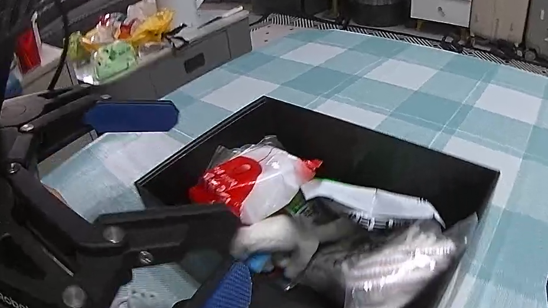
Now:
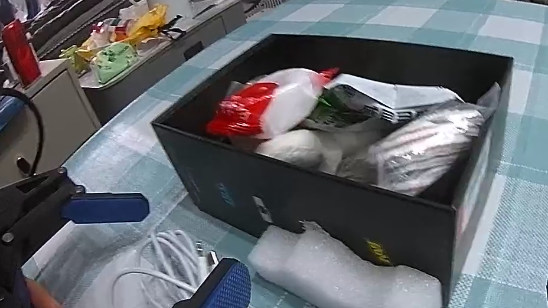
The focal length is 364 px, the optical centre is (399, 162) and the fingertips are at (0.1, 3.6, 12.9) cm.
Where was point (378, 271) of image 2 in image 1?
out of view
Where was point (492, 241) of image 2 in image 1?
out of view
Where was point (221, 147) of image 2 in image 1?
[200, 218]
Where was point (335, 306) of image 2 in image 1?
out of view
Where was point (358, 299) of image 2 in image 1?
out of view
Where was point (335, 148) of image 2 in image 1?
[310, 238]
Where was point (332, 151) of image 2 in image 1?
[308, 242]
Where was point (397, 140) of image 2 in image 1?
[367, 270]
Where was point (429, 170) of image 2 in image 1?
[394, 301]
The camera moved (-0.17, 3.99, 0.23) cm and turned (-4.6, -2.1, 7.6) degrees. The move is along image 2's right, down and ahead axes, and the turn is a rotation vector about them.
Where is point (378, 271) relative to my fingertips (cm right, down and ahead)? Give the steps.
In image 1: out of view, so can't triangulate
Estimated depth ≈ 14.4 cm
Right of the camera ≈ -0.9 cm
Down from the camera ≈ 4.5 cm
From the fingertips = (right, down, depth) − fingertips = (-0.9, 4.5, 14.4) − (0.1, 3.6, 12.9) = (-1.0, 0.9, 1.5) cm
If I closed now, would that point be between the fingertips? maybe
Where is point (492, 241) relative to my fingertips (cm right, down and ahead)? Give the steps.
In image 1: out of view, so can't triangulate
Estimated depth ≈ 18.7 cm
Right of the camera ≈ 4.9 cm
Down from the camera ≈ 4.2 cm
From the fingertips = (right, down, depth) − fingertips = (4.9, 4.2, 18.7) − (0.1, 3.6, 12.9) = (4.8, 0.6, 5.8) cm
If I closed now, would that point be between the fingertips? no
